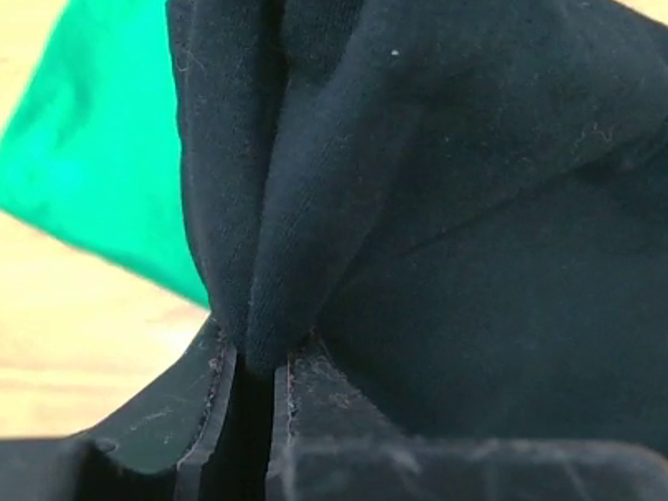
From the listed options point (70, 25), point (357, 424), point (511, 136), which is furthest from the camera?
point (70, 25)

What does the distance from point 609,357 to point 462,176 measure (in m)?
0.082

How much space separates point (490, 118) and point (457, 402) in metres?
0.079

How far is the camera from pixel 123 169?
0.307 meters

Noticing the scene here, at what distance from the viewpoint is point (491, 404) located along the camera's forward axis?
18.0cm

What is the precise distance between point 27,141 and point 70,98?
3.1cm

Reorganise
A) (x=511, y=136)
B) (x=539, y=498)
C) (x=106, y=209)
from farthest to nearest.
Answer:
1. (x=106, y=209)
2. (x=511, y=136)
3. (x=539, y=498)

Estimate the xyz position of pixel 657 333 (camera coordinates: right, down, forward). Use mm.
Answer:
(94, 24, 193)

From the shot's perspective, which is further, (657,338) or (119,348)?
(119,348)

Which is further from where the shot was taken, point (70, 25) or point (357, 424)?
point (70, 25)

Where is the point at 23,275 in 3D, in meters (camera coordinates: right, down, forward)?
(-0.169, 0.014, 0.341)

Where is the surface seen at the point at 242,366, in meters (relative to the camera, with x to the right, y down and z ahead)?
(-0.015, 0.019, 0.107)

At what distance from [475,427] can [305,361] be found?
3.55 inches

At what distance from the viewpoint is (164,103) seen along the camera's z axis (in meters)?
0.308

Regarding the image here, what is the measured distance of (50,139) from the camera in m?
0.319

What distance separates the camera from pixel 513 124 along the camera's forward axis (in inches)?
5.57

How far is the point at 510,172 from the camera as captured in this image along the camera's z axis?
0.152 m

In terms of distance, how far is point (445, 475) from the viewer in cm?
3.4

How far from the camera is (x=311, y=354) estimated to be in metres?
0.110

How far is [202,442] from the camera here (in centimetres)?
7.4

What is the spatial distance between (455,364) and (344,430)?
0.099m

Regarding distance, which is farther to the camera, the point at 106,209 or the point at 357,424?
the point at 106,209
